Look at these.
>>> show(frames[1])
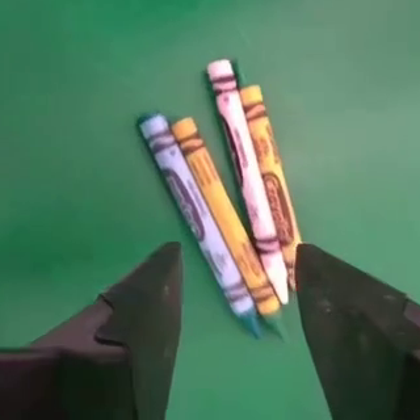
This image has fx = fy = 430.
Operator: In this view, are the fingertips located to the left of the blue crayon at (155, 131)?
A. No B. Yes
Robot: A
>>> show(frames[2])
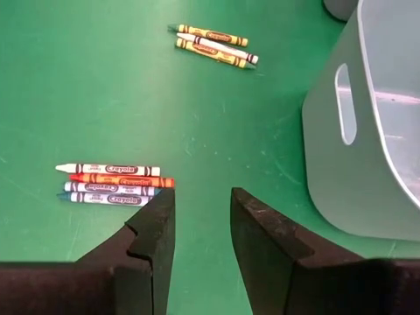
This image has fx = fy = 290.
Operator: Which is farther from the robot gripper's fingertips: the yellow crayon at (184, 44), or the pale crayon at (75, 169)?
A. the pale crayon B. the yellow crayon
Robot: B
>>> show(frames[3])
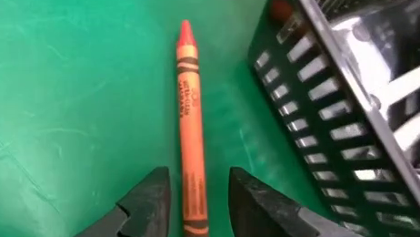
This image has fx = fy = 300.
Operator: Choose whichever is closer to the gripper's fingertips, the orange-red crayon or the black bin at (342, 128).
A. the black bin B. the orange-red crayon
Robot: B
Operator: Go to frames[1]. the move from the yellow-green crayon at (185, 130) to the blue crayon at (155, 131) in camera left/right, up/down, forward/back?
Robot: 1.0 centimeters to the left / 0.1 centimeters down / 0.2 centimeters back
